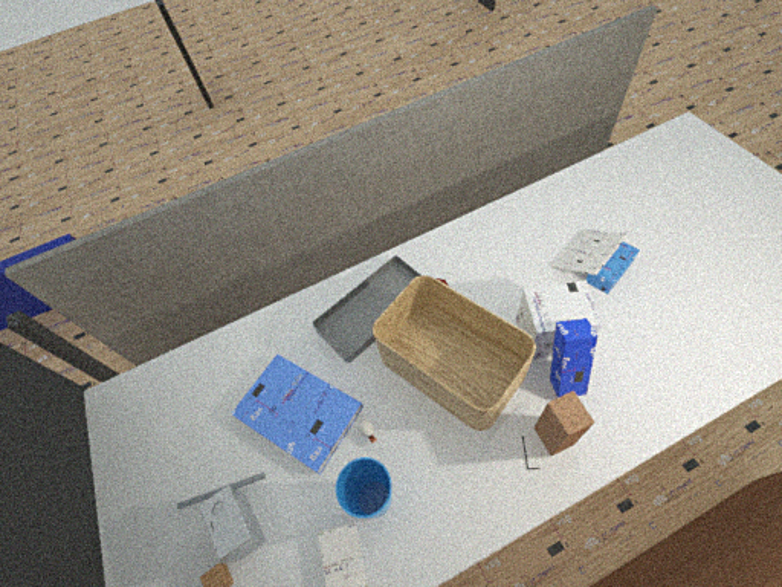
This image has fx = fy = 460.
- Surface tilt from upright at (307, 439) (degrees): 90
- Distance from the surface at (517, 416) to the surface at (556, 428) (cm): 12
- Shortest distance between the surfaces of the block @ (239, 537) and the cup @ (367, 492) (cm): 15
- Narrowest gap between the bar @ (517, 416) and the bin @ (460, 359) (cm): 1
